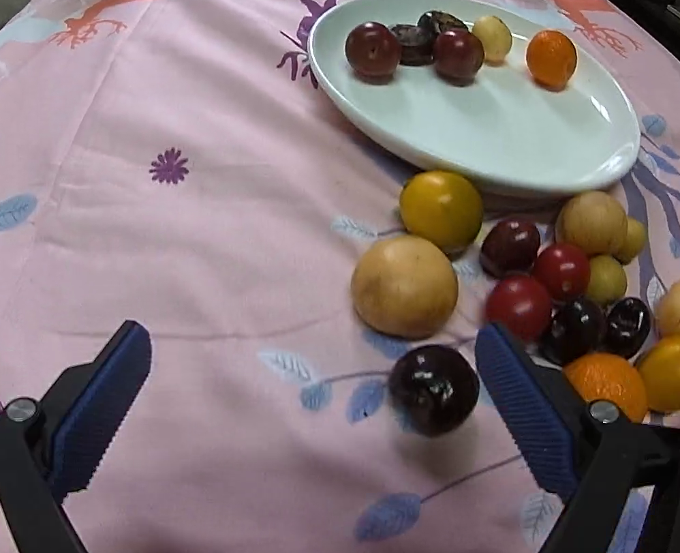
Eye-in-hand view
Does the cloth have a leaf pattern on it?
Yes, it has blue leaves.
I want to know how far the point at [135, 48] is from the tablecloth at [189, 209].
0.208 m
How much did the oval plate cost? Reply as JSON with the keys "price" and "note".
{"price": null, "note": "The photo doesn't show what the plate cost, so I can't tell."}
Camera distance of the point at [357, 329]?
0.183 m
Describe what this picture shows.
A gripper with two blue-padded fingers is over a pink patterned cloth, with round fruits in dark purple, red, yellow, tan and orange scattered on the right and a few more on a pale plate.
